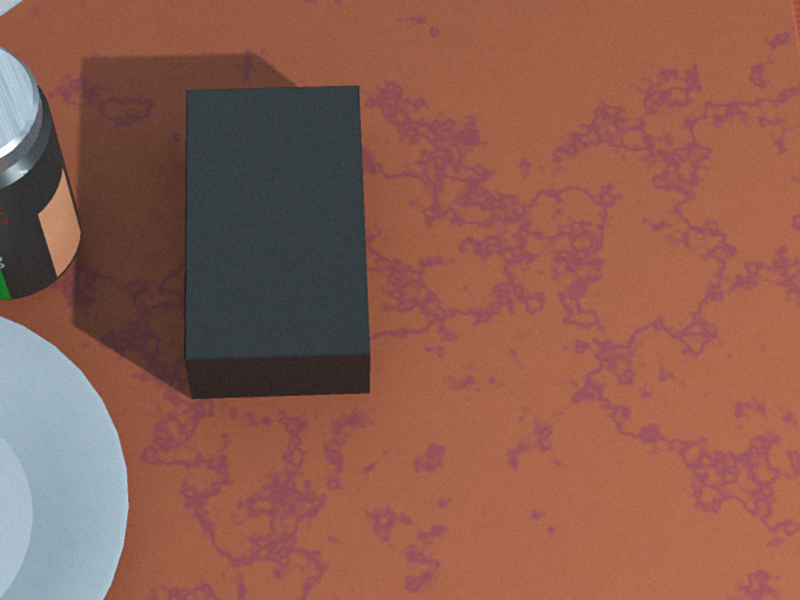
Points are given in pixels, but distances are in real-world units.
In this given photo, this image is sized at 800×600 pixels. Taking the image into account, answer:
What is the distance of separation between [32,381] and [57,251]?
2.43 inches

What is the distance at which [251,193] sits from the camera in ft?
2.844

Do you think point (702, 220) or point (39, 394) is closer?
point (39, 394)

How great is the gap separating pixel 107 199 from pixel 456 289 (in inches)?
6.91

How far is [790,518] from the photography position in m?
0.848

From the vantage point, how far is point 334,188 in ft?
2.850

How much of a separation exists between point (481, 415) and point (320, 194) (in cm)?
12.6

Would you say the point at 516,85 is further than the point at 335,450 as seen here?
Yes

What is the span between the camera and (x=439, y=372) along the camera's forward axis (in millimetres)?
877

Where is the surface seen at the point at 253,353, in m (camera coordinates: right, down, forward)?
(-0.065, 0.024, 0.830)

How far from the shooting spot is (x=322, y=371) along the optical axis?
0.846 m

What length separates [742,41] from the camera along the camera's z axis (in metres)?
0.964

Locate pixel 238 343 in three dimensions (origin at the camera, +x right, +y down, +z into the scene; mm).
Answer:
(-71, 19, 832)

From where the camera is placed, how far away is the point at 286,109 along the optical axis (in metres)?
0.888

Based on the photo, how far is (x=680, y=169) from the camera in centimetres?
92.9

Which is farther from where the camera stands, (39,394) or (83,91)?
(83,91)

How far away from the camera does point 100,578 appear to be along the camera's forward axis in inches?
31.87

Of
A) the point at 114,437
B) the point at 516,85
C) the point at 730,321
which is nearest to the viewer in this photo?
the point at 114,437

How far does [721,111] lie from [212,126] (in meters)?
0.257

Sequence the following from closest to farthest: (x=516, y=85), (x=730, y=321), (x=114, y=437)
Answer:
(x=114, y=437) → (x=730, y=321) → (x=516, y=85)

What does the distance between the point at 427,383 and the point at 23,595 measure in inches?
8.09

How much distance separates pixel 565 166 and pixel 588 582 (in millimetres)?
213

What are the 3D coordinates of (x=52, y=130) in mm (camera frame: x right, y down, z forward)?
(-150, -73, 816)
